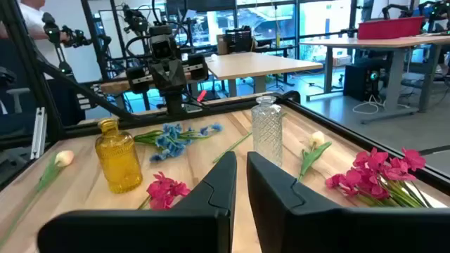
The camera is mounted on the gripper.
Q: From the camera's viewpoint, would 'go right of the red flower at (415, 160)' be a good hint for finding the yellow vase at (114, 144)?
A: no
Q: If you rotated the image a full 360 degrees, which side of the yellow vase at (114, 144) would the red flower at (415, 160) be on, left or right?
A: right
